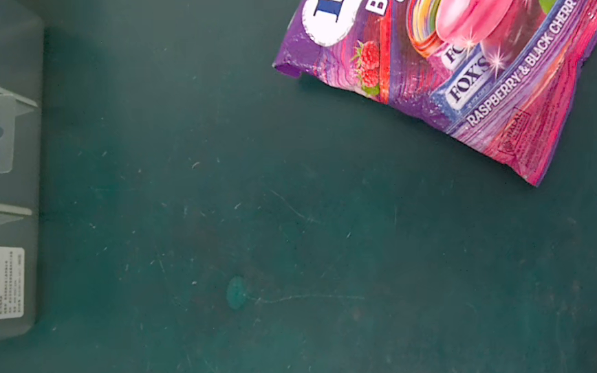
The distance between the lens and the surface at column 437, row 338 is 21.3 cm.
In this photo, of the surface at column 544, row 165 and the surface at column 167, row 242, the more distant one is the surface at column 167, row 242.
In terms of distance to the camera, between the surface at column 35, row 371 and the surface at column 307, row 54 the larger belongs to the surface at column 35, row 371.
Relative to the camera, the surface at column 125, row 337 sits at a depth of 27.7 cm.
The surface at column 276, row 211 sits 25.7 cm from the camera.
